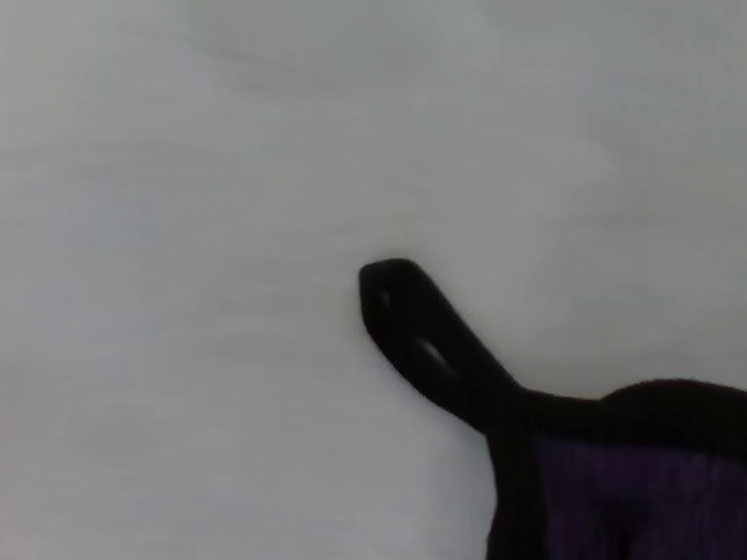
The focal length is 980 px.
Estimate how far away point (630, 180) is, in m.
0.230
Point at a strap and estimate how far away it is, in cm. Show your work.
Pixel: (413, 322)
Endpoints: (398, 370), (460, 319)
Size in the image = sqrt((460 - 398)**2 + (370 - 319)**2) = 80 px
Actual size ~ 1.8 cm
Depth = focal length * actual size / size in the image = 980 * 1.8 / 80 = 22.1 cm
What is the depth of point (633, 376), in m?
0.219
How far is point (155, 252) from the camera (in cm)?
22.6
